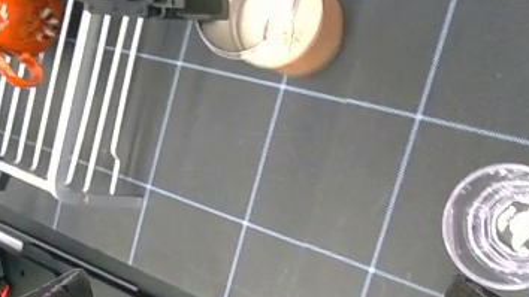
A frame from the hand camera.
Q: With the wrist camera held in place, toward which side should the mug @ (8, 8) be moved to centre it horizontally in the image?
A: right
Q: Is advancing the gripper 110 mm enough to take its fingertips past the cup @ (283, 26)?
A: No.
Q: Locate the mug @ (8, 8) first; is the cup @ (283, 26) on its left or right side in the image?
A: right
